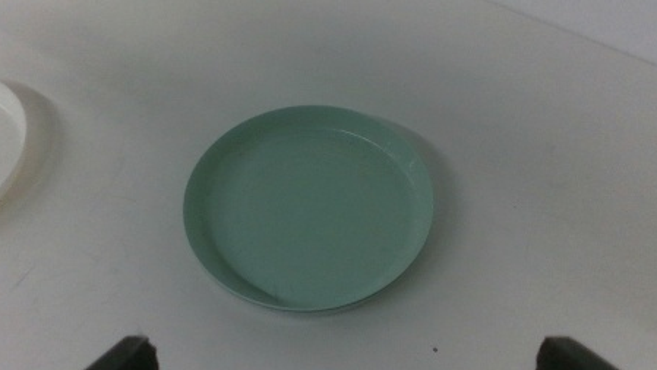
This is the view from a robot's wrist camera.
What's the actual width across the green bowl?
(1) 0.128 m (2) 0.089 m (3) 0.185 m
(3)
